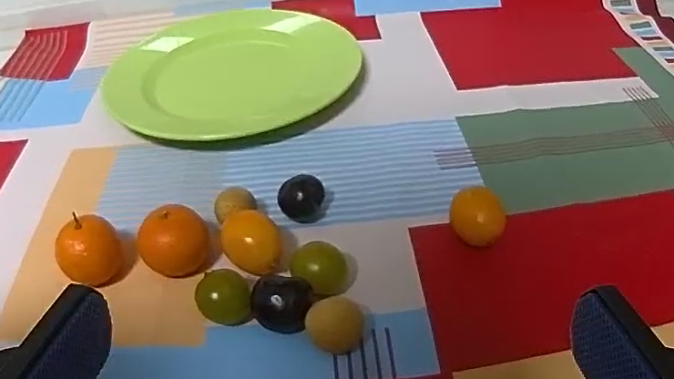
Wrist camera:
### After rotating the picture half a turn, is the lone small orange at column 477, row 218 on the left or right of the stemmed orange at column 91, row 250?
Left

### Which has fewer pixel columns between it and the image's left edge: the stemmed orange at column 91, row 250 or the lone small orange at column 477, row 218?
The stemmed orange

